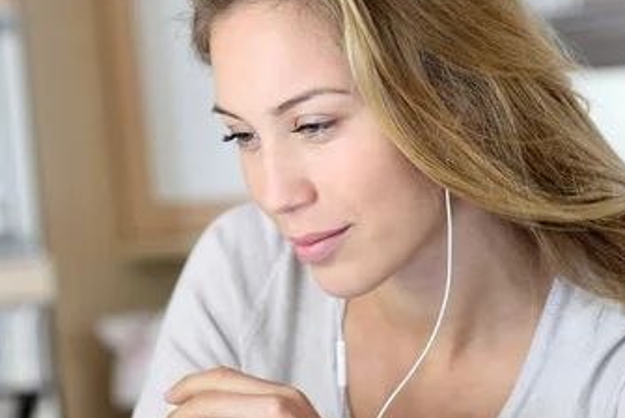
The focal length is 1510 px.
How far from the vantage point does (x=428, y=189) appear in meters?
1.28

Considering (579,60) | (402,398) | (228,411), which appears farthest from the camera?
(579,60)

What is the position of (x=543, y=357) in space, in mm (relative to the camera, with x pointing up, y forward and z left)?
(-132, 1339, -205)

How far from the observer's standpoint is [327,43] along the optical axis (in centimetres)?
121

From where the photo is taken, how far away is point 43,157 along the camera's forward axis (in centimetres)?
242

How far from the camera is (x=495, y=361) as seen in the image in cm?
139

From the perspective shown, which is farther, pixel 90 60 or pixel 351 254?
pixel 90 60

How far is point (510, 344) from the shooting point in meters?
1.39

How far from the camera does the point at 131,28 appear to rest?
2634 millimetres

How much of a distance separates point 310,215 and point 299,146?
0.19 ft

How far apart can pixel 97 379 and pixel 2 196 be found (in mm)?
350

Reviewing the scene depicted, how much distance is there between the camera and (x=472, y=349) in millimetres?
1406

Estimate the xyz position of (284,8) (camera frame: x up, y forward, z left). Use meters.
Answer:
(0.16, 1.24, 0.02)

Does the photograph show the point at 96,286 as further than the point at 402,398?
Yes

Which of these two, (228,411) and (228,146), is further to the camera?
(228,146)

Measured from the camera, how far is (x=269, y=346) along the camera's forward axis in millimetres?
1433

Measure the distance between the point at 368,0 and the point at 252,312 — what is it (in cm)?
37

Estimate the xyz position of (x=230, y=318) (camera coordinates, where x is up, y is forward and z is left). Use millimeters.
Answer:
(-105, 1445, 79)

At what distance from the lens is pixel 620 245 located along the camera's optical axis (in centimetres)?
135

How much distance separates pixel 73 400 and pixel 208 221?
404 millimetres

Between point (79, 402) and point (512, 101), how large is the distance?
1.35 metres

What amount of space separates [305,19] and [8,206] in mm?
1302

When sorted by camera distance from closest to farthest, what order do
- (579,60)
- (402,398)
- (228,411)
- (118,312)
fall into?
(228,411)
(402,398)
(579,60)
(118,312)
